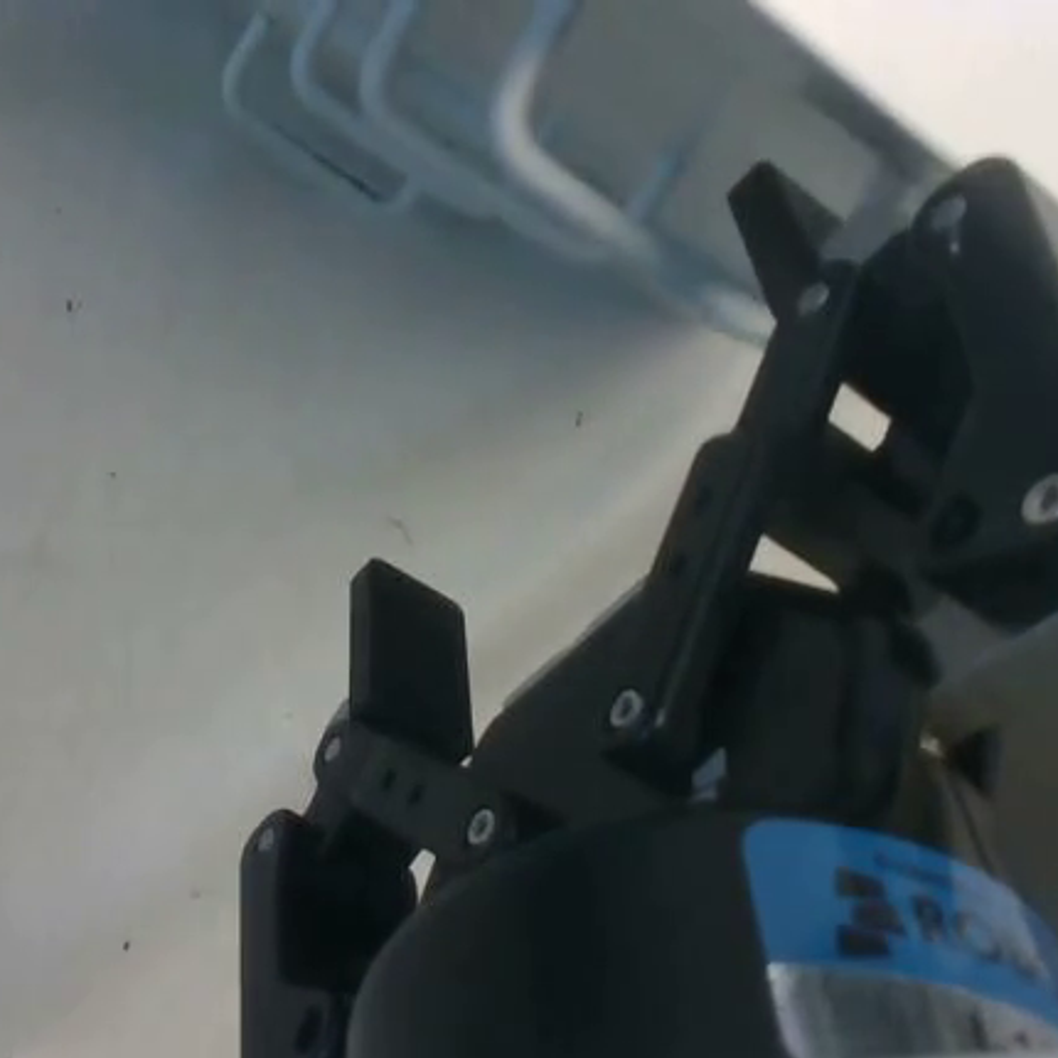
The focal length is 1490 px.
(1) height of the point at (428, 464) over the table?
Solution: 0.0 cm.
